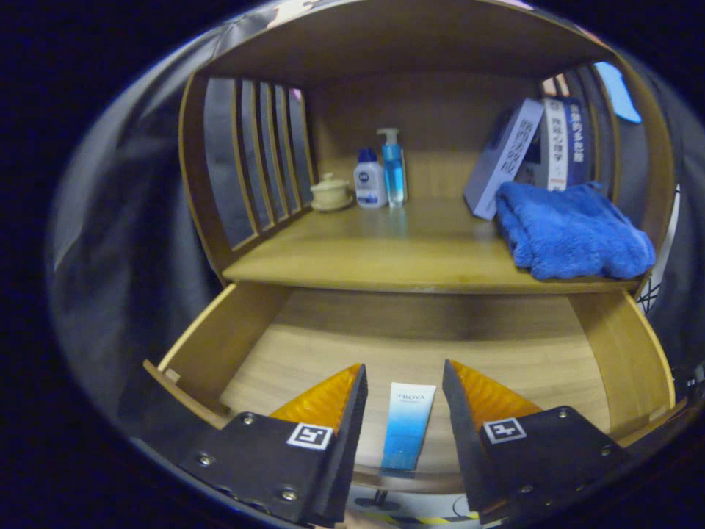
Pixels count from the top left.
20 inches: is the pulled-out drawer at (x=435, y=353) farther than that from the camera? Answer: nope
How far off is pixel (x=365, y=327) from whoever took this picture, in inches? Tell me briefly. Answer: The depth of pixel (x=365, y=327) is 12.8 inches.
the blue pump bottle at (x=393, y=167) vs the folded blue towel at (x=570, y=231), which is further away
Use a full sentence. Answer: Checking the blue pump bottle at (x=393, y=167) against the folded blue towel at (x=570, y=231), the farther from the camera turns out to be the blue pump bottle.
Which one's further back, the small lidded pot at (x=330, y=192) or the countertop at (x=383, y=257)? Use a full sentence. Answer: Between the small lidded pot at (x=330, y=192) and the countertop at (x=383, y=257), the one lying at greater depth is the small lidded pot.
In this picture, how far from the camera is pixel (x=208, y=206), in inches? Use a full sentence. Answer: From the viewpoint of this photo, pixel (x=208, y=206) is 11.1 inches away.
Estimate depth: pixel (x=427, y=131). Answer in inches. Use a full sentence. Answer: From the viewpoint of this photo, pixel (x=427, y=131) is 16.5 inches away.
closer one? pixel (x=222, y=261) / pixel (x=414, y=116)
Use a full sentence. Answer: Checking pixel (x=222, y=261) against pixel (x=414, y=116), the one with less depth is pixel (x=222, y=261).
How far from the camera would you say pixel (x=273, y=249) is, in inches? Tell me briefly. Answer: Pixel (x=273, y=249) sits 14.0 inches from the camera.
